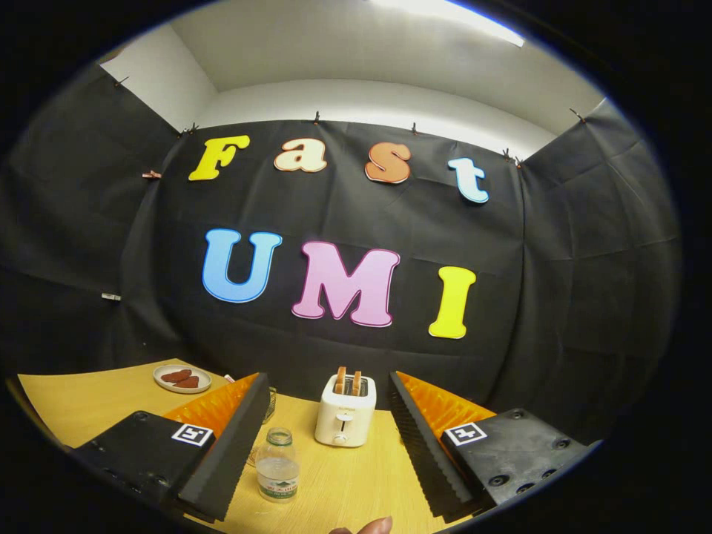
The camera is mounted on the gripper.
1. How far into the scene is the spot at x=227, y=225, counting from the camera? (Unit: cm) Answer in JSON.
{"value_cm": 85.4}
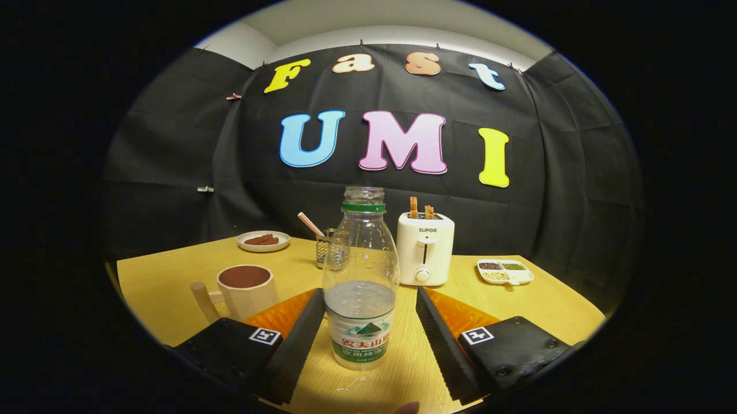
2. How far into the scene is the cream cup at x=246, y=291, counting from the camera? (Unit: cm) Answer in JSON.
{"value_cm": 15.1}
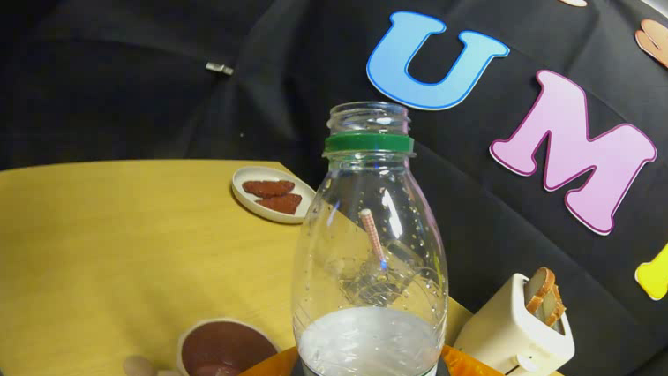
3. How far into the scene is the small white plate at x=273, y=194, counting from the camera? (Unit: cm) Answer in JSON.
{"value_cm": 64.7}
